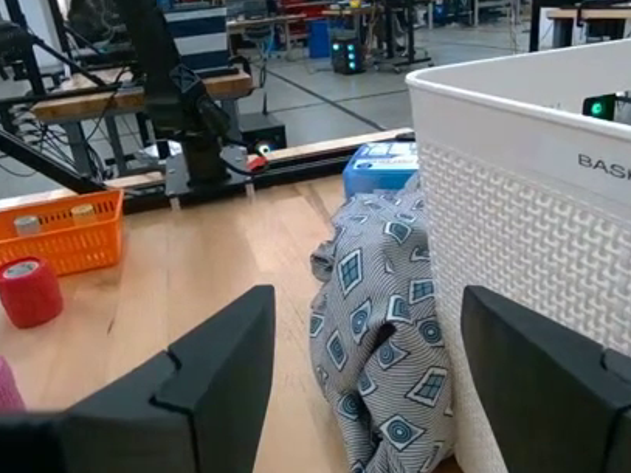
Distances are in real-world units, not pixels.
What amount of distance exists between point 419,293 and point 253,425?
165mm

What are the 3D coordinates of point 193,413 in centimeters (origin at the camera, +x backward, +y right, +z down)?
(-5.9, -1.4, 2.1)

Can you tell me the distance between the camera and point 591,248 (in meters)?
0.134

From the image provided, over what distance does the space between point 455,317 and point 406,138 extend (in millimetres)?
644

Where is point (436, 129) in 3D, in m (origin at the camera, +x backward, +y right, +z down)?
(-0.196, 0.048, -0.042)

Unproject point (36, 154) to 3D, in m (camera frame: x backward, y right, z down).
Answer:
(-0.661, -0.365, -0.108)

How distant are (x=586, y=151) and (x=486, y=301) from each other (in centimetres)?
5.9

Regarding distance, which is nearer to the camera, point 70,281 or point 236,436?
point 236,436

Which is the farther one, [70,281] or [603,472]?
[70,281]

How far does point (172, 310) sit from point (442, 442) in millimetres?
303

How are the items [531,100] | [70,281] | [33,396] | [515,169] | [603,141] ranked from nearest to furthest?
[603,141] < [515,169] < [531,100] < [33,396] < [70,281]

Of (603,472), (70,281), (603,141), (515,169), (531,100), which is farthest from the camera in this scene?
(70,281)

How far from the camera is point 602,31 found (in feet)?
11.181

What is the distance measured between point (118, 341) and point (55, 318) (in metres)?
0.092

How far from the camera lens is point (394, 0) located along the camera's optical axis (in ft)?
16.337

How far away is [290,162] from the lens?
0.805m

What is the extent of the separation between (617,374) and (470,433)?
7.70 inches

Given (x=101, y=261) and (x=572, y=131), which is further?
(x=101, y=261)

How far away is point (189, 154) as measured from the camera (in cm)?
72.1

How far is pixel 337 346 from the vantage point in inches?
10.54

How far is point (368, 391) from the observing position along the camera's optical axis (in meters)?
0.253

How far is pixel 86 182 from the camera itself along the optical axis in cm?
69.3

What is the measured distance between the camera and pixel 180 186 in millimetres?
730
